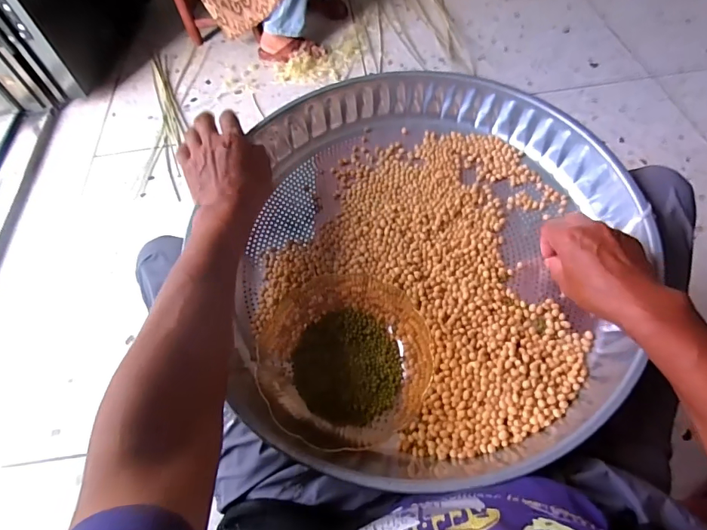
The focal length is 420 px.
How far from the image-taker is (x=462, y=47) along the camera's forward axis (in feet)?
4.917

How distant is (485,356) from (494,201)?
0.208m

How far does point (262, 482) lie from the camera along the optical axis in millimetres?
404

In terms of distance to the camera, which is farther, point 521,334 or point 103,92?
point 103,92

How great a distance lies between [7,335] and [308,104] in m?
1.071

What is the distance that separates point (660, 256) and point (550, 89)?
3.778 ft

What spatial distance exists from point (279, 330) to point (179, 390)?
0.175 m

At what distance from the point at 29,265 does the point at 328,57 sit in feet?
3.777

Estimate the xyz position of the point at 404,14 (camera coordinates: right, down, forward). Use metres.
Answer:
(0.204, -0.979, 1.641)

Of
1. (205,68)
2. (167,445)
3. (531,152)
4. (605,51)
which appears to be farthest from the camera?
(205,68)

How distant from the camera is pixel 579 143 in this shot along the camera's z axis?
51.2 centimetres

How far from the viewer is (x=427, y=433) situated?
41.5 cm

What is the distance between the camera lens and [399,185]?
56.0cm

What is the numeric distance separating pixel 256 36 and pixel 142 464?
5.444ft

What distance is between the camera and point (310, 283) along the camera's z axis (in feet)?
1.623

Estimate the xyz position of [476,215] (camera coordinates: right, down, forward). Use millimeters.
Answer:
(155, -62, 523)

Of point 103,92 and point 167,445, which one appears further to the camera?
point 103,92

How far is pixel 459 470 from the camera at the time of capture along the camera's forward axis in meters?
0.391

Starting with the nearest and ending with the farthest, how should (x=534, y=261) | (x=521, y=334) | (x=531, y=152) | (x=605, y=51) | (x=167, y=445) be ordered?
(x=167, y=445)
(x=521, y=334)
(x=534, y=261)
(x=531, y=152)
(x=605, y=51)

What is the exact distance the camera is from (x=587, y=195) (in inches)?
20.05

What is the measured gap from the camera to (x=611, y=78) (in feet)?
4.419

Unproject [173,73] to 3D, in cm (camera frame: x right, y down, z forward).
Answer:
(-66.2, -70.6, 156.5)

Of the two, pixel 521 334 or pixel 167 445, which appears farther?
pixel 521 334
